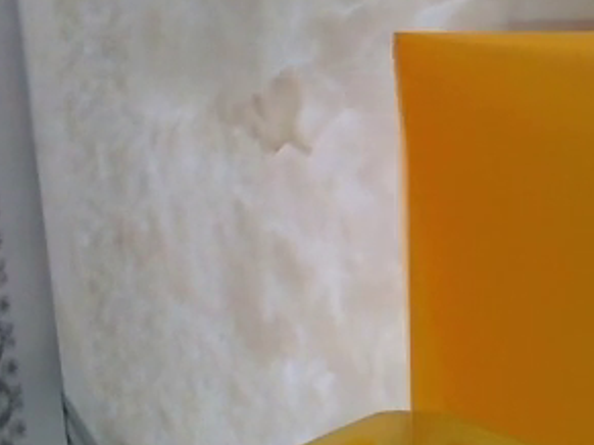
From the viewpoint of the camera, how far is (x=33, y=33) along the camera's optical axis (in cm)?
65.6

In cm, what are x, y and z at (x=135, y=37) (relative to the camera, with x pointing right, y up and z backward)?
(-8.0, 9.3, -41.2)

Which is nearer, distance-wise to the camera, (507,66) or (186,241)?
(507,66)

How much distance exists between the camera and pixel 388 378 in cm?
23.5

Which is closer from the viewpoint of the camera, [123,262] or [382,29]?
[382,29]

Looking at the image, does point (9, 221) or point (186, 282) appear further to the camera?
point (9, 221)

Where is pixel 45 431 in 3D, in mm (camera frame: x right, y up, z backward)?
(-218, -183, -765)

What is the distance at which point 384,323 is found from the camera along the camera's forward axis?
23.3 cm

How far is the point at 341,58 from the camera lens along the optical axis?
230 mm

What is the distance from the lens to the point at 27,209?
733mm

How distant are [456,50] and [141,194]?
1.013 feet

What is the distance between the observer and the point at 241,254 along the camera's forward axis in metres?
0.324

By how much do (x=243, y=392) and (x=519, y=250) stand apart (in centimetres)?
21.5

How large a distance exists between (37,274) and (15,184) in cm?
8.1

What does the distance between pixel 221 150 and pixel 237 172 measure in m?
0.017

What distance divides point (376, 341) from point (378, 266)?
24mm

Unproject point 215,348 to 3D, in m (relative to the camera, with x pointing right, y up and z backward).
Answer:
(-0.035, -0.055, -0.372)

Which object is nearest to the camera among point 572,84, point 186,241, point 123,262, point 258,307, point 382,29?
point 572,84

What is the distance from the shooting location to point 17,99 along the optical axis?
0.717 meters

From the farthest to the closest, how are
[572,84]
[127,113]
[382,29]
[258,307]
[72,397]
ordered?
[72,397], [127,113], [258,307], [382,29], [572,84]

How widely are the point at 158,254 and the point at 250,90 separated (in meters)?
0.160

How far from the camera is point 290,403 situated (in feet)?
0.997

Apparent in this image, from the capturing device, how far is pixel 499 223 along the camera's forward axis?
154 millimetres
